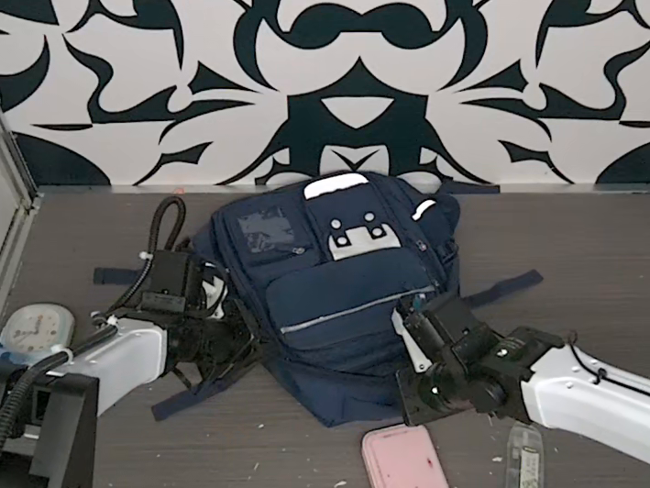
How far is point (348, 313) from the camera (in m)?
0.971
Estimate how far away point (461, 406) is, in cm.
73.2
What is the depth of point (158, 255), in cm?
79.0
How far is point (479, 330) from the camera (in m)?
0.699
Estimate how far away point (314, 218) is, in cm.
113.9
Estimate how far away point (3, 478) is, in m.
0.486
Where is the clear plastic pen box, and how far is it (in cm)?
(523, 444), 92.8 cm
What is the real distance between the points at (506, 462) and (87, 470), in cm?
58.0
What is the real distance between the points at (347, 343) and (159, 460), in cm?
29.4
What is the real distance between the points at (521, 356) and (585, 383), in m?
0.069
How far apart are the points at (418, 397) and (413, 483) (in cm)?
14.6
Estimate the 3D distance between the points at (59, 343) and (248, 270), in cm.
29.2
